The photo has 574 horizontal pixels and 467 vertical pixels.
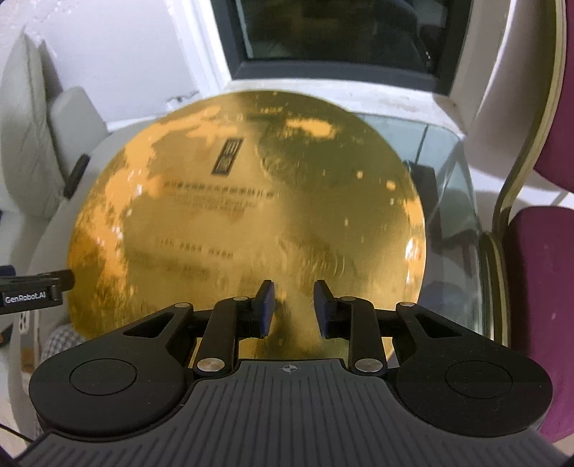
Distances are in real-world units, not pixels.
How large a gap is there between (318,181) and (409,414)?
20.1 centimetres

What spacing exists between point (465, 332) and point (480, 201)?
1.836ft

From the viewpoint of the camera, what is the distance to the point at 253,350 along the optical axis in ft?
0.547

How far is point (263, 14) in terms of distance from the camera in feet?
1.333

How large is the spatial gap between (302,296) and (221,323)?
0.360 ft

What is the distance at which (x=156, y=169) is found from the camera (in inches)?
10.12

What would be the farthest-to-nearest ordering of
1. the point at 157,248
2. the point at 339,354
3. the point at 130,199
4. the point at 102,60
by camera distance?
the point at 102,60 → the point at 130,199 → the point at 157,248 → the point at 339,354

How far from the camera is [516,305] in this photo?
0.260 m

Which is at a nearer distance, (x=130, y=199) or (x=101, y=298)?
(x=101, y=298)

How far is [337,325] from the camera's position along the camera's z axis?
0.096m

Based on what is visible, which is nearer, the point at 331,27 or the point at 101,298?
the point at 101,298

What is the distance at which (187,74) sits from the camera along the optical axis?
16.78 inches

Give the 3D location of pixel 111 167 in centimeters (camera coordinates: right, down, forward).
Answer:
(-22.8, -7.5, 27.3)

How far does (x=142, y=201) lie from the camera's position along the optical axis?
0.784 feet

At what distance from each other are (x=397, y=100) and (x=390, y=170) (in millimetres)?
345

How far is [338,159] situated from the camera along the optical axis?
0.772 feet

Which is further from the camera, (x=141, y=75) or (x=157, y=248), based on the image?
(x=141, y=75)

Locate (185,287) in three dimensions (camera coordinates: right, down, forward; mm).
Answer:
(-84, 46, 193)

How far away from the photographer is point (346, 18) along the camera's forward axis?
389 millimetres

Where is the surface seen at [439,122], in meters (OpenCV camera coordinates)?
(0.284, -0.207, 0.438)

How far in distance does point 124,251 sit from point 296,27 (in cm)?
50.2

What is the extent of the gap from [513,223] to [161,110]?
2.369 feet

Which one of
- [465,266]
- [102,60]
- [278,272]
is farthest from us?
[102,60]
